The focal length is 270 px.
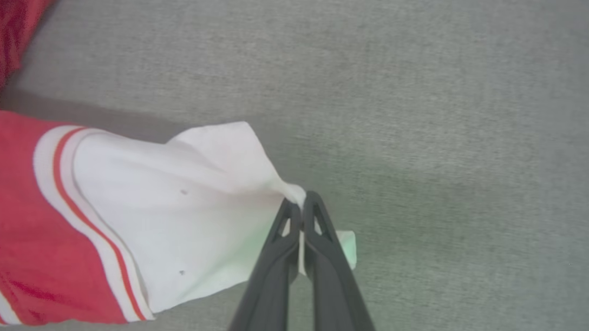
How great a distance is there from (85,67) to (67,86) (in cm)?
1.7

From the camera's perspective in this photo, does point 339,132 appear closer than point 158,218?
No

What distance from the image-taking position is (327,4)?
0.519 feet

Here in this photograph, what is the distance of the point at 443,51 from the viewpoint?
6.08 inches

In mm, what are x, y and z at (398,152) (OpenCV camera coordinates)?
(59, -7, 148)

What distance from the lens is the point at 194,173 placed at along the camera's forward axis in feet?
0.38

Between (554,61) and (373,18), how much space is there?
0.387 feet

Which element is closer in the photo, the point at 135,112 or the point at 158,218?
the point at 158,218

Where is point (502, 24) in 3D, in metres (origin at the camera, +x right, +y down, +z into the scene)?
(0.132, -0.090, 0.158)

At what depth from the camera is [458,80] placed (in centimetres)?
15.2

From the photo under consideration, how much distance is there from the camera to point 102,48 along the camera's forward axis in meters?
0.16

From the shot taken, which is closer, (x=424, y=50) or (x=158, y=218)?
(x=158, y=218)

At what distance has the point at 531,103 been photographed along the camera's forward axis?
0.15 metres

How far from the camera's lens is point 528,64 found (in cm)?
15.5

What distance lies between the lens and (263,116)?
152mm

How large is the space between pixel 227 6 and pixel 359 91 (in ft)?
0.32

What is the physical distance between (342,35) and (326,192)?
94mm

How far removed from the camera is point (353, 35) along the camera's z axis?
15.5cm

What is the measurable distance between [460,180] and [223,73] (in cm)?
15.0

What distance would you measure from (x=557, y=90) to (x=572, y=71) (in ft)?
0.07

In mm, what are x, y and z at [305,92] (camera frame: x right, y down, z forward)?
(6, -42, 152)
